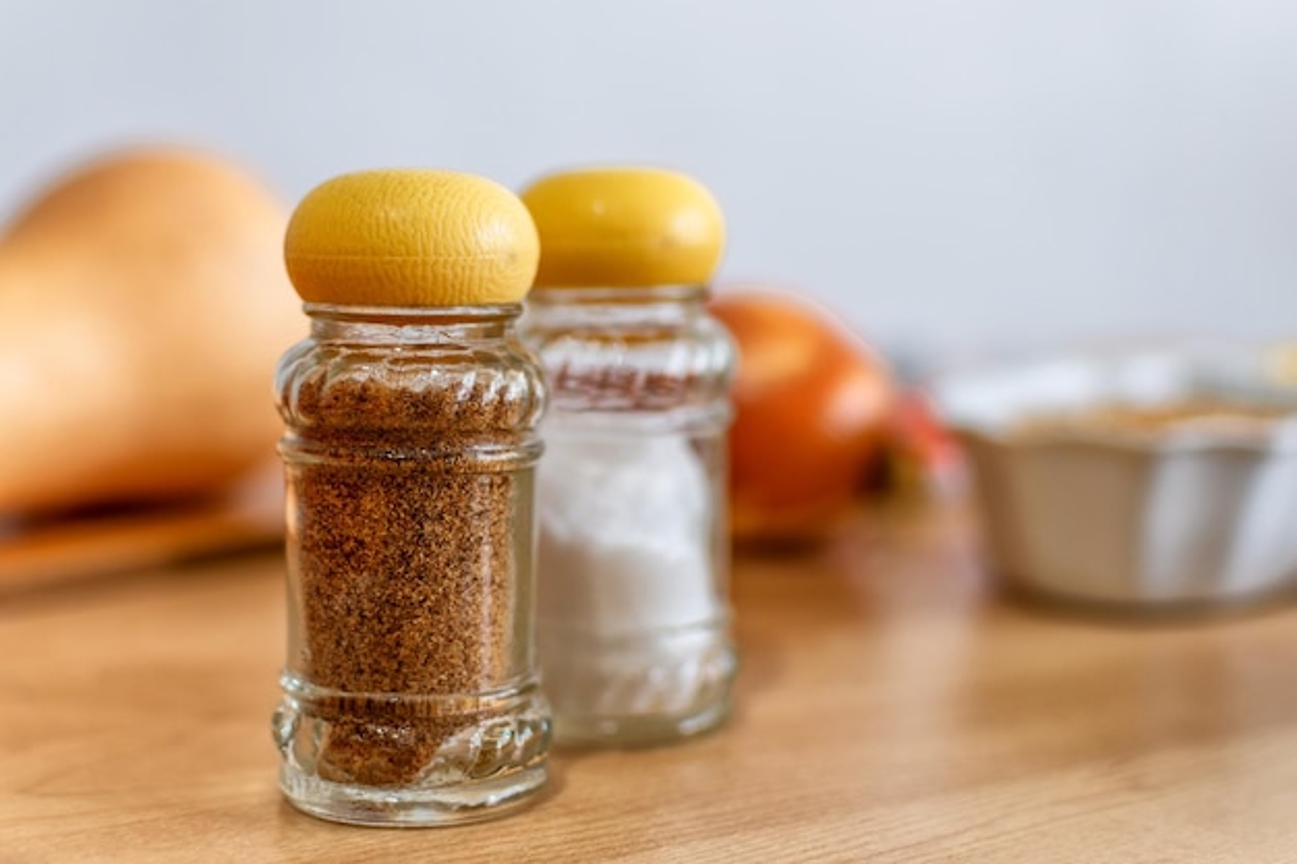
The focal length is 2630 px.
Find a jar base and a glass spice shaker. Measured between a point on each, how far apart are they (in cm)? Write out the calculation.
Jar base: at (411, 753), depth ~ 40.7 cm
Glass spice shaker: at (411, 506), depth ~ 40.1 cm
Gap in the image plane ~ 3.8 cm
Depth gap = 40.7 - 40.1 = 0.6 cm
Distance = sqrt(gap in the image plane**2 + depth gap**2) = sqrt(3.8**2 + 0.6**2) = 3.8 cm
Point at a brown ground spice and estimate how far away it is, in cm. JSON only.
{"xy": [407, 560], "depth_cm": 40.1}
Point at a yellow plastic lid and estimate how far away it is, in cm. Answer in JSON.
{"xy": [411, 241], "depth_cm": 39.3}
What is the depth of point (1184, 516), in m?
0.58
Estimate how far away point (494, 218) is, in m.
0.40
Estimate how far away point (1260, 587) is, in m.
0.60
